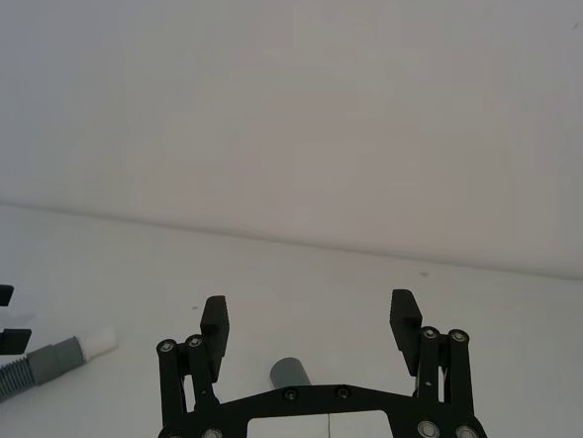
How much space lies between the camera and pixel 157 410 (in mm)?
301

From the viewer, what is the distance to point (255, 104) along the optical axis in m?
0.454

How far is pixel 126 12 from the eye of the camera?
1.422 feet

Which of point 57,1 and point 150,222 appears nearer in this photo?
point 57,1

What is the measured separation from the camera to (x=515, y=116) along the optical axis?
1.328 ft

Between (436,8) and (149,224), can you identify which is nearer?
(436,8)

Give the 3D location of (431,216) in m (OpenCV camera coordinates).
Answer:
(0.173, -0.003, 0.483)

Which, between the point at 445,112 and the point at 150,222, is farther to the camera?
the point at 150,222

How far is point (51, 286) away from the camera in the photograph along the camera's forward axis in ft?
1.468

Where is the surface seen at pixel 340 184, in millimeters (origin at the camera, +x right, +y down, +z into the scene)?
(62, -42, 486)

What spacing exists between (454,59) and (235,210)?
0.319m

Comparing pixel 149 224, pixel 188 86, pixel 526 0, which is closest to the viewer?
pixel 526 0

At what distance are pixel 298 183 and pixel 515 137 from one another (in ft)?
0.815

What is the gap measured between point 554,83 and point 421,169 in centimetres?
15.2

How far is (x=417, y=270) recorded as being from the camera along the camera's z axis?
18.96 inches

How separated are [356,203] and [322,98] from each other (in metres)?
0.139

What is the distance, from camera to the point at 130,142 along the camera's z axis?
520 millimetres

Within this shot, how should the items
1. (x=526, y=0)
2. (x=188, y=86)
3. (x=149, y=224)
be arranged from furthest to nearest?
(x=149, y=224)
(x=188, y=86)
(x=526, y=0)

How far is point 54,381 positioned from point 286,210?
0.313 m

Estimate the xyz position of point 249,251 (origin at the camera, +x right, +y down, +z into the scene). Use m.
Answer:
(-0.053, 0.041, 0.502)

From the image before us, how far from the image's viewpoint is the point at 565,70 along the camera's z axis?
0.381 m

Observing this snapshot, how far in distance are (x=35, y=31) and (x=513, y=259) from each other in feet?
2.146

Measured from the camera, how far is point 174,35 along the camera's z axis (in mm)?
434
